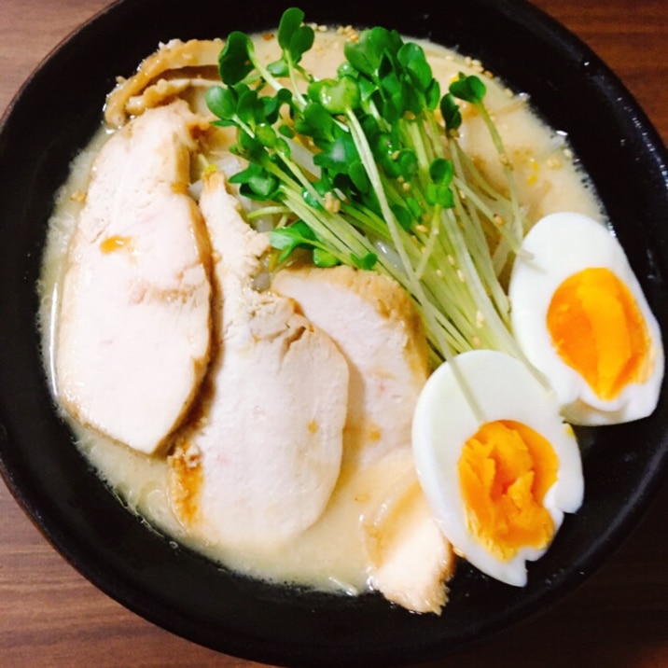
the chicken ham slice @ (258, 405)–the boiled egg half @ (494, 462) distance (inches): 2
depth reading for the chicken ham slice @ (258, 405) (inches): 10
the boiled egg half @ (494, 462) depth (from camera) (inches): 10
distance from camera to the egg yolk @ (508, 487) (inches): 10
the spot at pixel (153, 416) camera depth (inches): 10
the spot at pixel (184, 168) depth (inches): 11
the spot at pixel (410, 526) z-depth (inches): 10
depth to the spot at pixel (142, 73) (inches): 11
